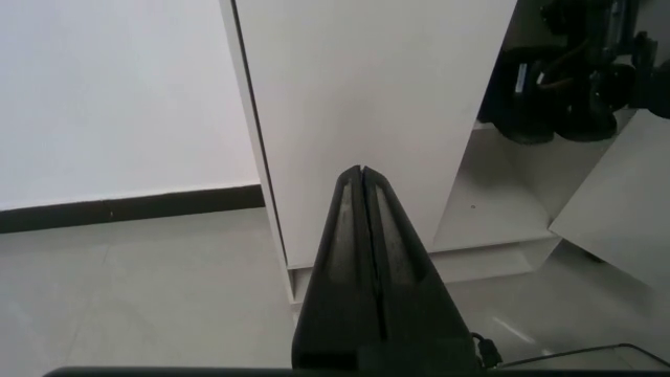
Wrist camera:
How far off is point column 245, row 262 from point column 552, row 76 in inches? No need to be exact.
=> Close to 23 inches.
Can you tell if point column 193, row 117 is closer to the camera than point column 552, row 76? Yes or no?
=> no
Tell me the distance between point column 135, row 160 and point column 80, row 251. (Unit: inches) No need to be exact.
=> 9 inches or so.
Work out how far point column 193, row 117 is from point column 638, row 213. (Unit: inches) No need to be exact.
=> approx 28 inches
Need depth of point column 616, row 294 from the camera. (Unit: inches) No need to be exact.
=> That's 26 inches.
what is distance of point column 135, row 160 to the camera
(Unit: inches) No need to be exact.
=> Maybe 26 inches.
